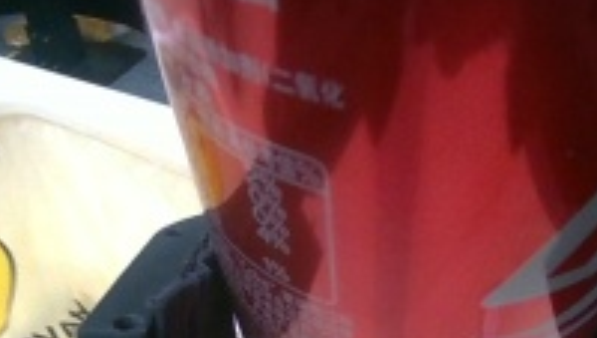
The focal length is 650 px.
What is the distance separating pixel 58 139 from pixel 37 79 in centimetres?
30.8

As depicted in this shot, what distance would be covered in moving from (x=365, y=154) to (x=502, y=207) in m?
0.01

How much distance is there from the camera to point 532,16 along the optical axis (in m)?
0.04

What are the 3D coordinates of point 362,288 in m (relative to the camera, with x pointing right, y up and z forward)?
(0.006, -0.011, 0.061)

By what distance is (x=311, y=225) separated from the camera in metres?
0.06

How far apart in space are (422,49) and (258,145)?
17mm

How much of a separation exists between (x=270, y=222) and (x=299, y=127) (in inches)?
0.51

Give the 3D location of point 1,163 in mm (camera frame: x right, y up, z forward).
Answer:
(-124, 2, 285)

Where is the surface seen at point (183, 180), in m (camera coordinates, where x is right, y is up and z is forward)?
(-0.043, -0.005, 0.251)

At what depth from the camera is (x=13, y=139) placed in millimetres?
281

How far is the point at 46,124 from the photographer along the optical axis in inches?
10.76

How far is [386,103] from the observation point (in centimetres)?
4.7

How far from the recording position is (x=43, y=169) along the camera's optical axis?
288mm

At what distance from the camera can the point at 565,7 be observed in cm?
4.1

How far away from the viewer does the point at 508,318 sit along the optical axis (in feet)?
0.21

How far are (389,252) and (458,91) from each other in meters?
0.02

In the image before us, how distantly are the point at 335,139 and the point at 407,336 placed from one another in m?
0.03

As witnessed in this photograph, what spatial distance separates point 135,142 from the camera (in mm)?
256
